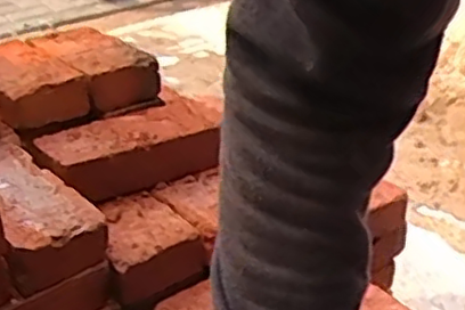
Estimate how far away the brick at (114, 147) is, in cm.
71.1
